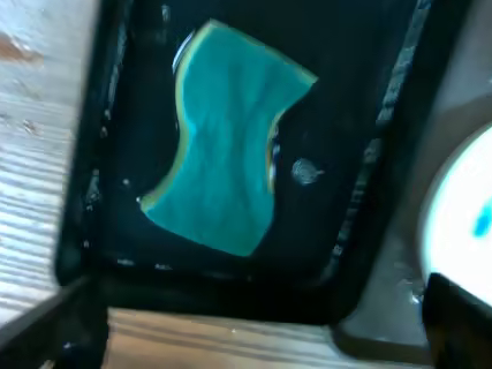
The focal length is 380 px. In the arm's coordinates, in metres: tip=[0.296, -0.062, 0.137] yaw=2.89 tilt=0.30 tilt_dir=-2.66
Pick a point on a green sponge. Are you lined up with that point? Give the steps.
Green sponge: at (240, 82)
Spot straight below the gripper: (214, 165)
Gap right in the image: about 0.015 m
Gap up in the image: about 0.047 m
Image right, in the arm's axes = (cos(yaw), sin(yaw)) = (cos(2.89), sin(2.89)) = (-0.969, 0.249)
Image up, in the arm's axes = (-sin(yaw), cos(yaw)) = (-0.249, -0.969)
Move = gap right * image right + gap up * image up = 0.015 * (-0.969, 0.249) + 0.047 * (-0.249, -0.969) = (-0.026, -0.042) m
New position = tip + move = (0.296, -0.062) + (-0.026, -0.042) = (0.270, -0.104) m
Length of the move = sqrt((-0.026)^2 + (-0.042)^2) = 0.049 m
Lined up (within 0.02 m)? 0.049 >= 0.02, so no
